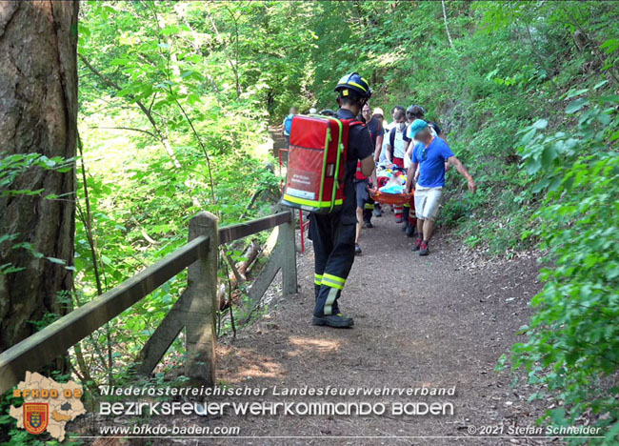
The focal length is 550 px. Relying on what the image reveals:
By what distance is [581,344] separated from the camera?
2531mm

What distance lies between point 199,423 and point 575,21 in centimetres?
622

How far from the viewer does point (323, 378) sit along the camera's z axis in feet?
15.2

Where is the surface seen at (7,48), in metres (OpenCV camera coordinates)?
(-1.77, -1.03, 3.26)

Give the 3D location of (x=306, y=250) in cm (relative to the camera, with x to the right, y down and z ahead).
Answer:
(-7, 54, 1109)

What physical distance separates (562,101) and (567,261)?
688 centimetres

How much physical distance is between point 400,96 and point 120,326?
48.5ft

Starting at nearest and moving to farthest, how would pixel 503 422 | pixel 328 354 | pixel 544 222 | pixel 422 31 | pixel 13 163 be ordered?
pixel 13 163 < pixel 503 422 < pixel 328 354 < pixel 544 222 < pixel 422 31

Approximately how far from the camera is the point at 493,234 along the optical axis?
8586 millimetres

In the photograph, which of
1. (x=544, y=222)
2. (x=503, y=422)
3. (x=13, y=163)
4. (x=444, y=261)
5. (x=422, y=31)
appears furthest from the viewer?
(x=422, y=31)

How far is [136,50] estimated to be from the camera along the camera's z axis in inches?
306

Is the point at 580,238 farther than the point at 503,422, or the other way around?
the point at 503,422

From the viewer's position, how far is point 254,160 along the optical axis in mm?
11344

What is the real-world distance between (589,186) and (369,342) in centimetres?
268

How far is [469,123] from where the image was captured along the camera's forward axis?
11414 mm

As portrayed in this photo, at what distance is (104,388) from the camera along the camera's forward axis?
3357mm

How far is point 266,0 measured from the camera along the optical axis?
12688mm

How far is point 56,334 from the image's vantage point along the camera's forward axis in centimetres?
236

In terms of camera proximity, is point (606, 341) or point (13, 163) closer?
point (606, 341)

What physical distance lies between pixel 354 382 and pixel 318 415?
2.18ft

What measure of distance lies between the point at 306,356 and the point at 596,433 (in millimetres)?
2820

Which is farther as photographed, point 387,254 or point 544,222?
point 387,254

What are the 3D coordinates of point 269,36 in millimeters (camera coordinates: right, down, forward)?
(-1105, -5082, 15141)
